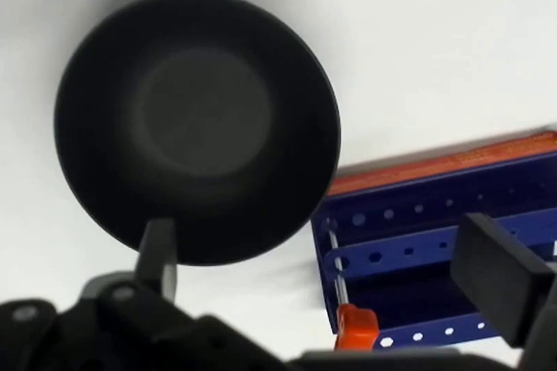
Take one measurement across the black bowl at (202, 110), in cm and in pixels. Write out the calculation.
Actual size ≈ 18.0 cm
Opposite edges: (59, 83), (335, 172)
Size in the image = sqrt((335 - 59)^2 + (172 - 83)^2) = 290 px
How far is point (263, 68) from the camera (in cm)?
35.6
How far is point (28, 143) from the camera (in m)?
0.391
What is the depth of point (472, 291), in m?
0.150
